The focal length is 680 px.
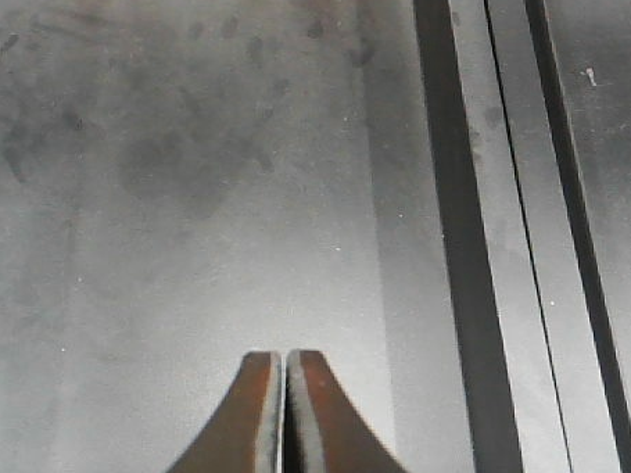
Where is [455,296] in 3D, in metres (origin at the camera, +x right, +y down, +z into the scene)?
(0.091, 0.039, 0.458)

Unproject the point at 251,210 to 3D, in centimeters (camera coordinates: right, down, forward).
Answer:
(-4.4, -1.8, 47.1)

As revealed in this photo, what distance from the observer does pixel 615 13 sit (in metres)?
0.568

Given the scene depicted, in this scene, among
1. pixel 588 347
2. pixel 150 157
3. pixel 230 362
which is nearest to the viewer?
pixel 588 347

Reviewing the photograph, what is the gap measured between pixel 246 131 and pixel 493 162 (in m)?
0.174

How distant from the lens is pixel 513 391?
377mm

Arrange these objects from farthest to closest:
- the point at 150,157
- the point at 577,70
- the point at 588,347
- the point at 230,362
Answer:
the point at 577,70 → the point at 150,157 → the point at 230,362 → the point at 588,347

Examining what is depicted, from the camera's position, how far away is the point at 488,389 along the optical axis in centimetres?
40.6

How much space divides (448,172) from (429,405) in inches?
6.09

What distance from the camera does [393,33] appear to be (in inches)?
21.27

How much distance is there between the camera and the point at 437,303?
459 millimetres

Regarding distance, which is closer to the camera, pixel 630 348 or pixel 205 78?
pixel 630 348

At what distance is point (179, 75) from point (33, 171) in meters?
0.125

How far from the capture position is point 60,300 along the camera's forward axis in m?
0.433

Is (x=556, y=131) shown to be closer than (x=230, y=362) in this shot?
No

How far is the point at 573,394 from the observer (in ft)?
1.254

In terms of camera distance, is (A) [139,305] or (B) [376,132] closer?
(A) [139,305]

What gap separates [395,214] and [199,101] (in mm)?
164

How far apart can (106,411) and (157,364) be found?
40 millimetres

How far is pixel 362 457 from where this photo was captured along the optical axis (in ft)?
0.277

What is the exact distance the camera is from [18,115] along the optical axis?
480 millimetres

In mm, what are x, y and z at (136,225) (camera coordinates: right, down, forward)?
(-120, -7, 458)

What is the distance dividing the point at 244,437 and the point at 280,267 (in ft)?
1.218
